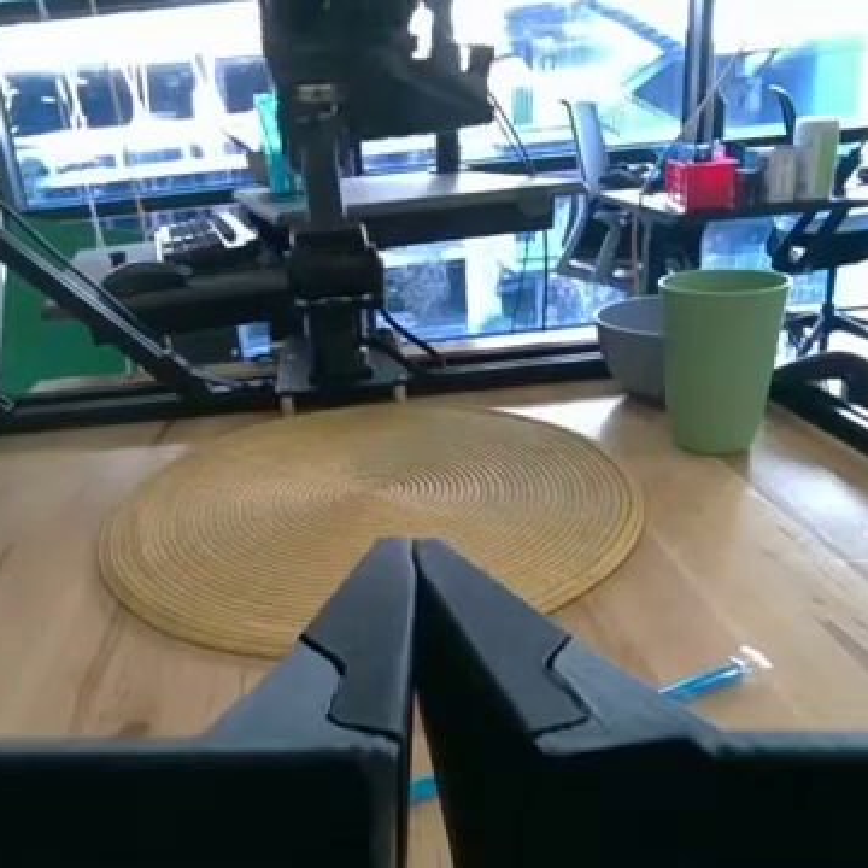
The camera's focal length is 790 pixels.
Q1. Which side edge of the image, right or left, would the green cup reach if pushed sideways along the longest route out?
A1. Left

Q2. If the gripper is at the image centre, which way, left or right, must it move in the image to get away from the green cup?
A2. Left

